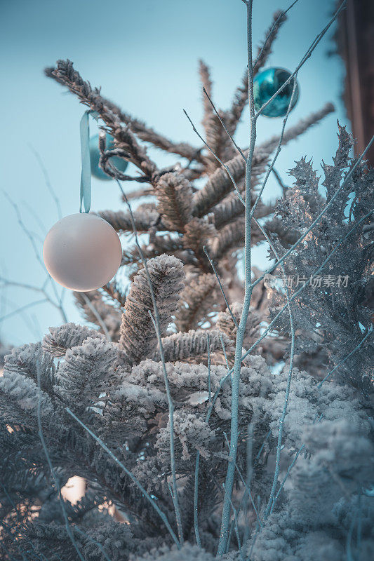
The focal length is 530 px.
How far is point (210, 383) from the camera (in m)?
0.50
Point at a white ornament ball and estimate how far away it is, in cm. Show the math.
Pixel: (82, 252)
Edges: (44, 243), (120, 260)
Size in the image = √((120 − 44)² + (260 − 243)²) = 78 px
Real size ≈ 7.9 cm
Depth = focal length × real size ÷ size in the image = 530 × 7.9 ÷ 78 = 53.7 cm
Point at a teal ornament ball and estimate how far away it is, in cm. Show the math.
Pixel: (270, 88)
Edges: (269, 68), (279, 116)
Size in the image = √((279 − 269)² + (116 − 68)²) = 49 px
Real size ≈ 7.0 cm
Depth = focal length × real size ÷ size in the image = 530 × 7.0 ÷ 49 = 75.7 cm
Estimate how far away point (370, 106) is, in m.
0.99
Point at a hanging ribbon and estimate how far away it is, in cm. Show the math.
Pixel: (85, 160)
Edges: (85, 212), (88, 109)
Size in the image = √((88 − 85)² + (212 − 109)²) = 103 px
Real size ≈ 11.6 cm
Depth = focal length × real size ÷ size in the image = 530 × 11.6 ÷ 103 = 59.7 cm
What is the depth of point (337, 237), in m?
0.52
